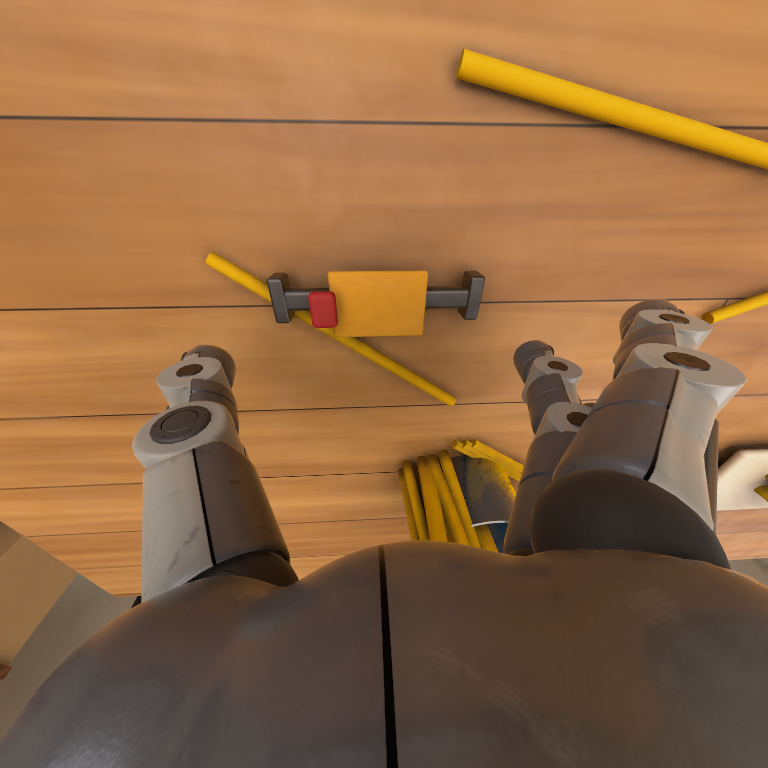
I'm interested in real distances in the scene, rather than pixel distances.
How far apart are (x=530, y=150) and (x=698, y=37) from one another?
0.09m

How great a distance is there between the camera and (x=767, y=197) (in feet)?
0.59

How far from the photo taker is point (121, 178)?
15.7 cm

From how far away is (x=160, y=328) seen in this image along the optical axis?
0.684 ft

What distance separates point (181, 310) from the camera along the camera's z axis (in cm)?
20.1

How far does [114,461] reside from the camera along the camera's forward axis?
288 mm

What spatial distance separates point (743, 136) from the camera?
0.15 metres

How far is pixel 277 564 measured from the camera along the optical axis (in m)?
0.07

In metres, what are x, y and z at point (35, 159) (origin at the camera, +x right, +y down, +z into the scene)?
(-0.191, -0.123, 0.150)

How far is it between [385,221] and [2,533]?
1.82 metres

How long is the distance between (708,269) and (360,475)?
0.35 m

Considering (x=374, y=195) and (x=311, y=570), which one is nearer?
(x=374, y=195)

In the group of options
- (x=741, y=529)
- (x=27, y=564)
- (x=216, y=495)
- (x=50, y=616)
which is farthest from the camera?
(x=50, y=616)

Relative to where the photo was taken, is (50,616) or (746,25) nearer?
(746,25)

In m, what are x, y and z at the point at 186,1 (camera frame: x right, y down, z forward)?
(-0.088, -0.171, 0.123)

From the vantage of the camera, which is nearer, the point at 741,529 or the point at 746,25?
the point at 746,25

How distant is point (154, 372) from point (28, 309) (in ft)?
0.27

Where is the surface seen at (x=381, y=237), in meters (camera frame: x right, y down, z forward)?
(-0.002, -0.097, 0.181)

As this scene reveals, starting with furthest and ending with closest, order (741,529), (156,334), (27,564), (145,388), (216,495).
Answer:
(27,564)
(741,529)
(145,388)
(156,334)
(216,495)

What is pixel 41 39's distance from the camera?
0.417 ft

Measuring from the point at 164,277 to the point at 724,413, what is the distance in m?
0.54

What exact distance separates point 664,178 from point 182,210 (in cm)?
29.8

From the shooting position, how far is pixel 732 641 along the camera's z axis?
0.084 feet
